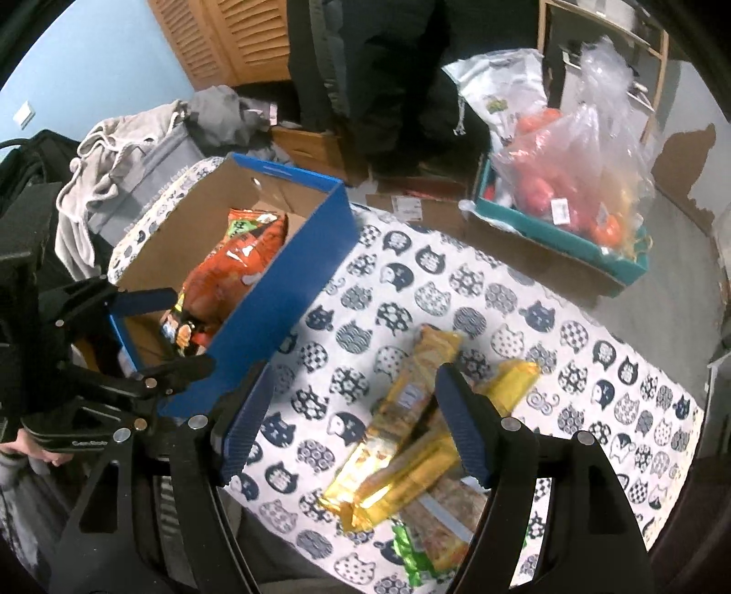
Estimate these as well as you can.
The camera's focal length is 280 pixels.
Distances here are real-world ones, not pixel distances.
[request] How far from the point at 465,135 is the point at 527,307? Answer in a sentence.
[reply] The segment joining the point at 527,307 and the point at 465,135 has a length of 0.365 metres.
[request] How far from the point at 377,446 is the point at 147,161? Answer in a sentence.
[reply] The segment joining the point at 147,161 and the point at 377,446 has a length of 0.730 metres.
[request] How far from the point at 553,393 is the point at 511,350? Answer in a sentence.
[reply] The segment joining the point at 511,350 and the point at 553,393 has a length of 0.076 metres.
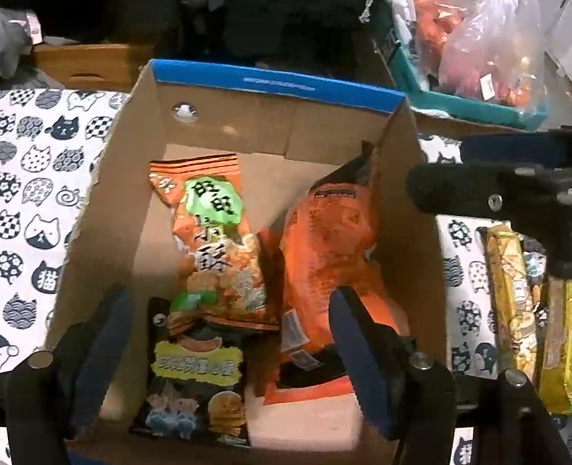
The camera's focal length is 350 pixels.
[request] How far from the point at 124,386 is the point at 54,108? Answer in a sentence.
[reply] The segment joining the point at 54,108 and the point at 124,386 has a length of 0.333 metres.
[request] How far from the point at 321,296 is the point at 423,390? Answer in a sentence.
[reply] The segment joining the point at 423,390 and the point at 321,296 has a length of 0.124 metres.
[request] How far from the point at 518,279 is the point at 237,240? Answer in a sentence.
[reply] The segment joining the point at 237,240 and the point at 518,279 has a length of 0.294 metres.
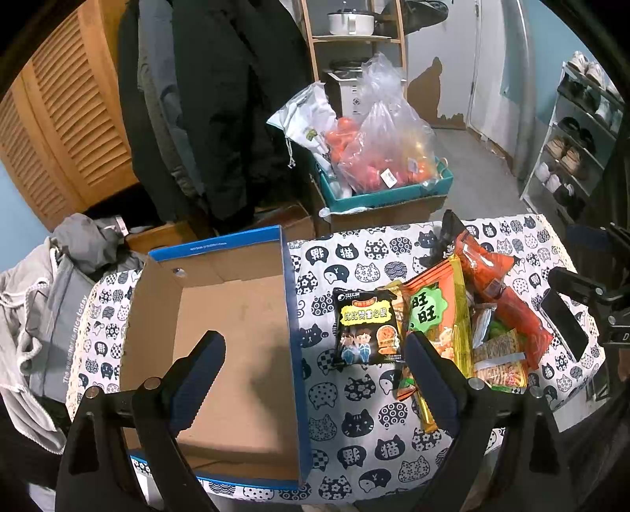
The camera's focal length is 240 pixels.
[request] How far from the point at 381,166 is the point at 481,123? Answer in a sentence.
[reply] The segment joining the point at 481,123 and the point at 381,166 has a length of 1.597 metres.
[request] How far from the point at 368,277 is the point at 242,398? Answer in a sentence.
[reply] The segment joining the point at 242,398 and the point at 368,277 has a length of 0.268 metres.
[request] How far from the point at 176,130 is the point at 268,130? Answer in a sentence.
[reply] The segment joining the point at 268,130 and the point at 176,130 has a length of 0.231 metres.
